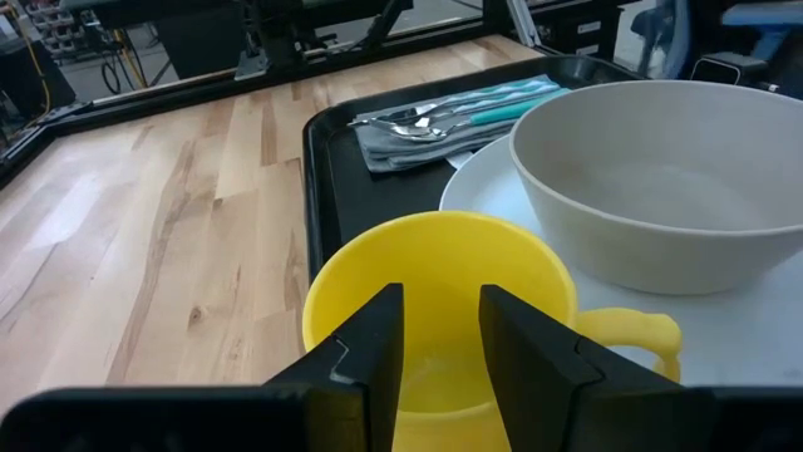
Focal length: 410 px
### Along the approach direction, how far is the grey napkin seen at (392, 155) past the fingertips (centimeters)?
29.4 centimeters.

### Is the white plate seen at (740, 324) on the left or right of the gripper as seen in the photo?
Right.

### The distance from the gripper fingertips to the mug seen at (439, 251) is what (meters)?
0.072 meters.

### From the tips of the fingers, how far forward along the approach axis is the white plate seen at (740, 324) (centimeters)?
8.0 centimeters.

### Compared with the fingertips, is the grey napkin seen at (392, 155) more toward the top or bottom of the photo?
Top.

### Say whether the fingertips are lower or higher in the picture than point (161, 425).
Higher.

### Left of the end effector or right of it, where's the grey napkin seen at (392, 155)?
Left.

